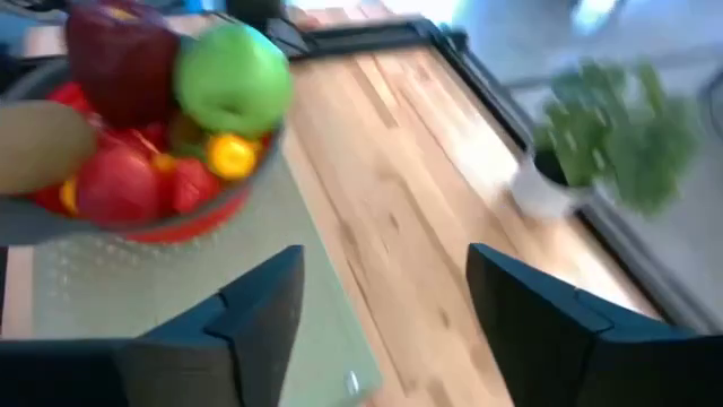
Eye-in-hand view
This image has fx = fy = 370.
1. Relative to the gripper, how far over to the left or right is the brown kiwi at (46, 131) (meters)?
left 0.197 metres
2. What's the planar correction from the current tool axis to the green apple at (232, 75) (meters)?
left 0.092 metres, then up 0.049 metres
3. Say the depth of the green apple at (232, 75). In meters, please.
0.235 metres
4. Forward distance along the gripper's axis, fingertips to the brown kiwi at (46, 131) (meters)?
0.122 metres
